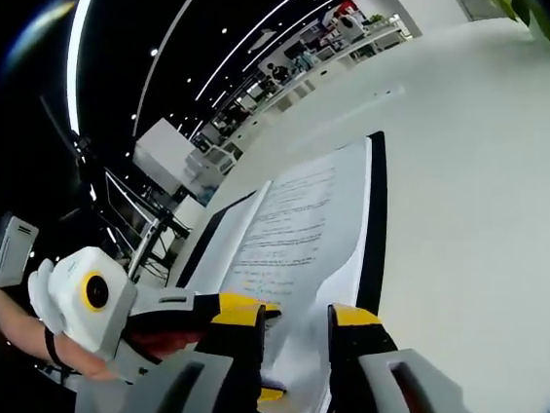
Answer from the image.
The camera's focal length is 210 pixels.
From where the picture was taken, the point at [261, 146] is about 73.7 cm away.
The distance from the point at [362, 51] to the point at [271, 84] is 256.3 cm.
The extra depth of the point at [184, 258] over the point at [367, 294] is 42.6 cm.
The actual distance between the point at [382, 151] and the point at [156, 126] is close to 533.2 cm.
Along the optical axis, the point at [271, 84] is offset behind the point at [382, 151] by 459.0 cm.
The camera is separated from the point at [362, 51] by 299.3 cm.
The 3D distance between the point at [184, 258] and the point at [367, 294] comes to 54.2 cm.
